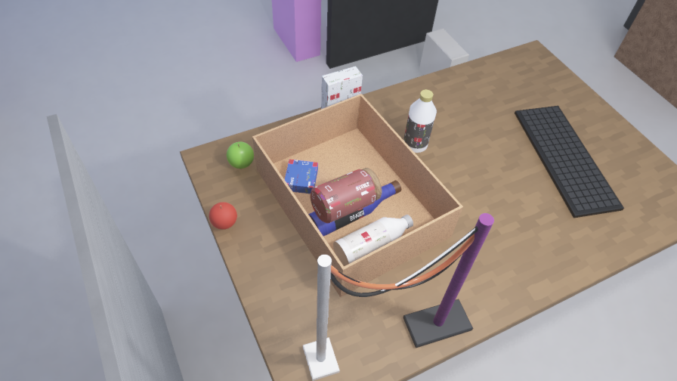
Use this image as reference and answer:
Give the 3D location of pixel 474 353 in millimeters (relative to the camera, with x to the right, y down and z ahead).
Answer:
(471, 566, 1826)

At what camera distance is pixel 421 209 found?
1250mm

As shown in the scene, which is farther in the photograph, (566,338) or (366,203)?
(566,338)

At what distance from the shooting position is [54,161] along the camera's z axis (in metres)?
2.266

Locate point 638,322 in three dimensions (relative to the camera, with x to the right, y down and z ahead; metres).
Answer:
(1.096, 0.482, 1.921)

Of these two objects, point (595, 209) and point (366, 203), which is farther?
point (595, 209)

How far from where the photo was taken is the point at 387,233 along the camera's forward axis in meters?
1.133

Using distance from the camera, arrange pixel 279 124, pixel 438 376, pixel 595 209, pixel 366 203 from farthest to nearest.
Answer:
pixel 438 376 → pixel 279 124 → pixel 595 209 → pixel 366 203

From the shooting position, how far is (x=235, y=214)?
117.7 cm

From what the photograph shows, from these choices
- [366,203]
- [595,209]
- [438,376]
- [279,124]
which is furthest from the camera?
[438,376]

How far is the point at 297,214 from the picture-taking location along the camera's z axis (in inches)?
44.93

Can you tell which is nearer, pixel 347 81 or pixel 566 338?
pixel 347 81

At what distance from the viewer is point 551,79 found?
1.560 m

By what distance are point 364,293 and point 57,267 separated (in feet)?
5.132

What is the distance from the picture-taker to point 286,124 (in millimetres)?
1240

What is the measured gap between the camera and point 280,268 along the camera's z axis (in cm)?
114.3

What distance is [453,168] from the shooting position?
52.61 inches

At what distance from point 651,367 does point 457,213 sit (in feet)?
4.009

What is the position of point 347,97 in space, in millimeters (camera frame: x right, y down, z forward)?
(24, -233, 1325)

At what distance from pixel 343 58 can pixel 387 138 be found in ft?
4.981

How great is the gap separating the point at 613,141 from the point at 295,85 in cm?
158.9

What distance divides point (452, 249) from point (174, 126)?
6.221 ft

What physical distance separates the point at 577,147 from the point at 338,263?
2.507 ft
